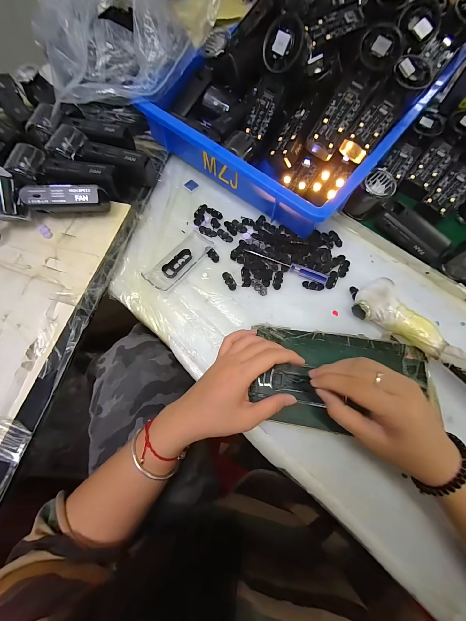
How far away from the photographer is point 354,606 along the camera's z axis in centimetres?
23.7

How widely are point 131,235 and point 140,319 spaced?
13.6 centimetres

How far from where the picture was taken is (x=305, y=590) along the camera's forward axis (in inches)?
9.71

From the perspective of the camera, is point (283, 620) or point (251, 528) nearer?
point (283, 620)

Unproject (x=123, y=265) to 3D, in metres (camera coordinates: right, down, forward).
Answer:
(-0.159, -0.065, 0.362)

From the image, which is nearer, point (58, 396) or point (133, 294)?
point (133, 294)

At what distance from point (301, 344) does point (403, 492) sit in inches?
7.27

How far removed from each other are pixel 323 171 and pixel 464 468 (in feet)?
1.279

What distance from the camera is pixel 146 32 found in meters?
0.338

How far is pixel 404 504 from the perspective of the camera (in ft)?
0.859

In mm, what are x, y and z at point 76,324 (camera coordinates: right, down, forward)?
(-202, 18, 323)

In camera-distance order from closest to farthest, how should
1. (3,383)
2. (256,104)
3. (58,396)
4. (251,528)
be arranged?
1. (3,383)
2. (251,528)
3. (256,104)
4. (58,396)

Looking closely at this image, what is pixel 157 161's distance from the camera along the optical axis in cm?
44.2

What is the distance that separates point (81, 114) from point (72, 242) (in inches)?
10.75

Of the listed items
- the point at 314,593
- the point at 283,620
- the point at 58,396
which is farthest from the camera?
the point at 58,396

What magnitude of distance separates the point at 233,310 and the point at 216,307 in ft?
0.080

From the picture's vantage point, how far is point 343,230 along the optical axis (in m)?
0.388

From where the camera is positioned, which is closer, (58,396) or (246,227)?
(246,227)

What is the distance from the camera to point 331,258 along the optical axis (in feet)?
1.199

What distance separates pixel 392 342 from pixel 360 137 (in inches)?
11.09

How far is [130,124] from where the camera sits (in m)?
0.451

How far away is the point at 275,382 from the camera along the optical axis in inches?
11.14

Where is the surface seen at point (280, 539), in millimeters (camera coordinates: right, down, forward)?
(62, 297, 324)
